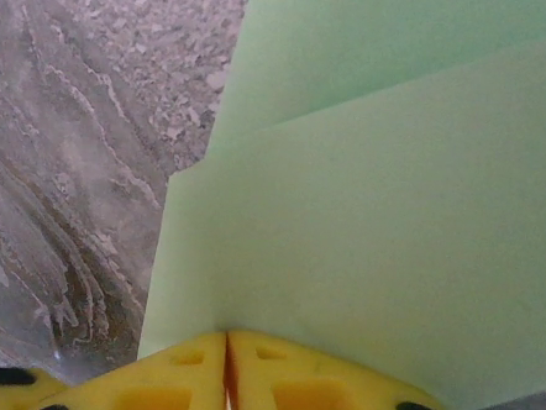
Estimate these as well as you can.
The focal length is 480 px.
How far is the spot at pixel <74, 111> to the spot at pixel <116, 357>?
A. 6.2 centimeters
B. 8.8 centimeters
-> A
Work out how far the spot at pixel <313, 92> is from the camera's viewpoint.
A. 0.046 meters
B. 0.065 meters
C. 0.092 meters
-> B
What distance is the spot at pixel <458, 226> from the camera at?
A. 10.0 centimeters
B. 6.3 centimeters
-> B
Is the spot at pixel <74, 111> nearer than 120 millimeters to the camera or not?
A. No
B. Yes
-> B
